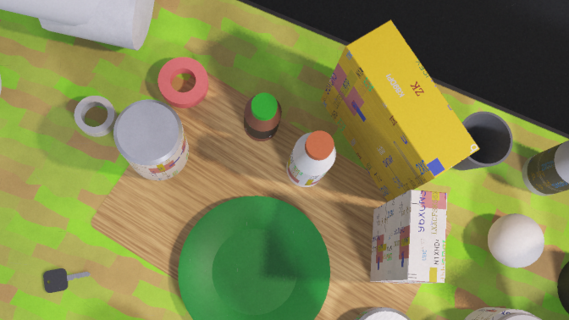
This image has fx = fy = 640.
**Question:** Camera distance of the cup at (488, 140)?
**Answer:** 80.3 centimetres

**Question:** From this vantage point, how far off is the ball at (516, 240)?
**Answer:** 75.2 centimetres

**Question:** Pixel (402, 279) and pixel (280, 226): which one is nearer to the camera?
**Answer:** pixel (402, 279)

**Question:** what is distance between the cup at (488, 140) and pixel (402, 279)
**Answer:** 25.9 centimetres

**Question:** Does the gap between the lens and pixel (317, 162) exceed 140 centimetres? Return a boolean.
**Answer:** false

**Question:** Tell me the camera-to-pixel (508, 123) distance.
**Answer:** 84.8 centimetres

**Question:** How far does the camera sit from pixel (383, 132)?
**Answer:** 68.4 centimetres

